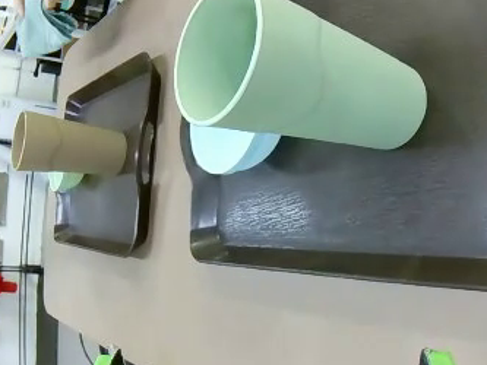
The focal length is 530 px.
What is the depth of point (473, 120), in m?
0.33
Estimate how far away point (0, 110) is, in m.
3.43
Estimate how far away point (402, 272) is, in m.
0.35
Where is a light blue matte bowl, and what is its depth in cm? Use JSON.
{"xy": [224, 151], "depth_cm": 46.3}
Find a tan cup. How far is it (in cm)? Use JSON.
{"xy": [48, 143], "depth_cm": 66.7}
